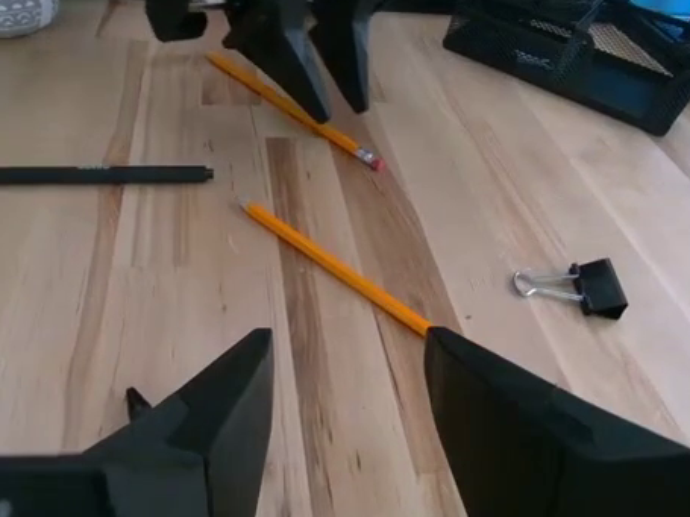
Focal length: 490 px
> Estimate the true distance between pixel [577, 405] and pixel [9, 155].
About 0.33 m.
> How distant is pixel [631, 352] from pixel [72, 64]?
About 0.42 m.
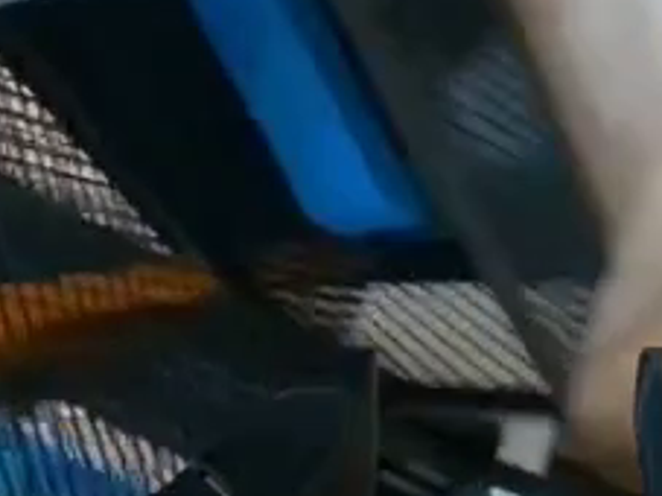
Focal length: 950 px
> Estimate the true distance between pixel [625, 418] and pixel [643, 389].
About 0.13 m.
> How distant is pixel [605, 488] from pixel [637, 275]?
About 0.09 m.
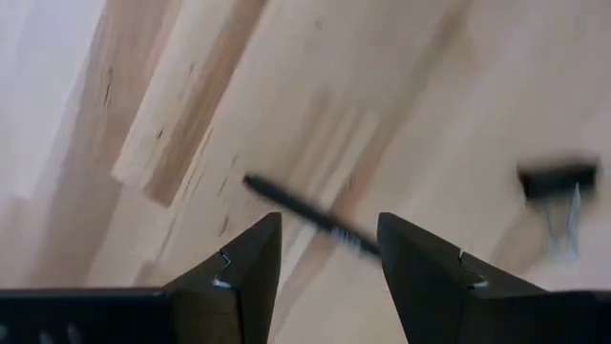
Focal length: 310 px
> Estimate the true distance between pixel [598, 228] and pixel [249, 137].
About 0.20 m.
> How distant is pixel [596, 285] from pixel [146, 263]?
About 0.27 m.
